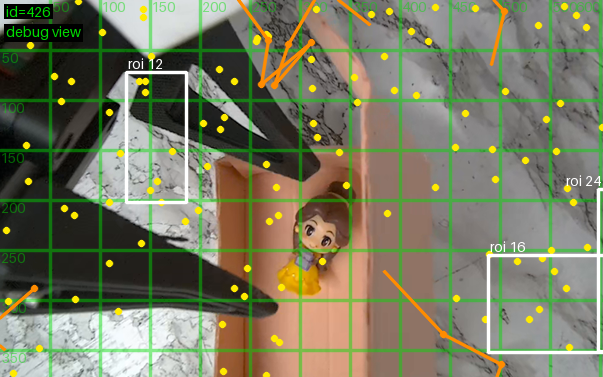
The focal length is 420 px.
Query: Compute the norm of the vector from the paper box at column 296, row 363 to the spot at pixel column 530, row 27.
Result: 24.8 cm.
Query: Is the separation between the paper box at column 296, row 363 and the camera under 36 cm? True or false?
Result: True.
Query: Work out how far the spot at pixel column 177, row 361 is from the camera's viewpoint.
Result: 26.4 cm.
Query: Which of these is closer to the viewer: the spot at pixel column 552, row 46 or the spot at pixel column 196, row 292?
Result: The spot at pixel column 196, row 292.
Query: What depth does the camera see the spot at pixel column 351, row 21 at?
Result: 26.7 cm.
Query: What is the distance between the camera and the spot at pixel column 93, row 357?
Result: 26.9 cm.
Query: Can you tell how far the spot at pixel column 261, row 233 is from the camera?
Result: 24.8 cm.
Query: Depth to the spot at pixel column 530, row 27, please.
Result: 25.2 cm.
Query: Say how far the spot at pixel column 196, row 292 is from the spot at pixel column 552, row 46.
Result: 25.6 cm.
